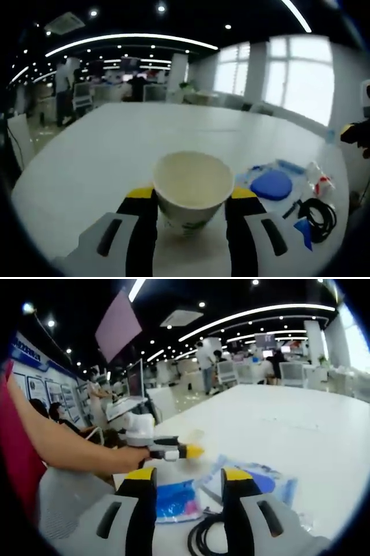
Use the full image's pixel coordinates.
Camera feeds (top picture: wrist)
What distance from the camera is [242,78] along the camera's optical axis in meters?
3.033

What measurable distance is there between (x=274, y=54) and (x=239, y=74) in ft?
4.418

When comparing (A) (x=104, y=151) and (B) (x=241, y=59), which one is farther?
(B) (x=241, y=59)

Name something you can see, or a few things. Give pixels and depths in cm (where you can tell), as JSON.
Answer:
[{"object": "white paper cup", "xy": [193, 186], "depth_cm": 10.6}, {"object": "white table", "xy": [115, 144], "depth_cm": 26.5}, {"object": "coiled black cable", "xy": [319, 215]}, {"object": "blue disc", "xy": [272, 184], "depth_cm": 17.7}]

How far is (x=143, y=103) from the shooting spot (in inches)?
33.99

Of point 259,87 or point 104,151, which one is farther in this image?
point 259,87

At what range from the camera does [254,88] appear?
2.658m

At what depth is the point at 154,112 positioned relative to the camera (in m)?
0.623

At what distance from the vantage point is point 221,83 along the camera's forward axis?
3.943 meters

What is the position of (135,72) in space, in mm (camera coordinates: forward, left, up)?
(2674, 1404, 1664)

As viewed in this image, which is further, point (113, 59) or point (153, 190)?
point (113, 59)

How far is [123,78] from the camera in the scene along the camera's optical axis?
2519mm

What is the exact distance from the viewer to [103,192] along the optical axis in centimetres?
13.3

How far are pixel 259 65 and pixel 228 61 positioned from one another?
1421mm

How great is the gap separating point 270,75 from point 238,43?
170.8 centimetres

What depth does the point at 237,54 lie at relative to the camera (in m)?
3.036

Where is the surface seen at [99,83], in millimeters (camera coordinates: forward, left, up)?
(2318, 2321, 1329)

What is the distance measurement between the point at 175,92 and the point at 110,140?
2.816 meters
